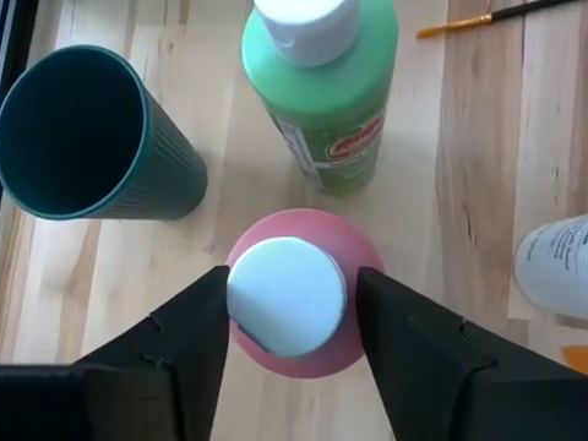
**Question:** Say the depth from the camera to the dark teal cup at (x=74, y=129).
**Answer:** About 21.1 centimeters.

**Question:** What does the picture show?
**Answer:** A black gripper is around a white-capped pink object on a wooden surface, with a green bottle, a dark teal cup, a brush and a white container nearby.

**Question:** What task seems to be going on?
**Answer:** Grasping or placing a pink, white-capped object.

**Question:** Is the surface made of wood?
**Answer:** Yes, it looks like wood with visible grain.

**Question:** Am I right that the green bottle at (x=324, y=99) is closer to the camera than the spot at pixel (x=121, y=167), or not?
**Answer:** yes

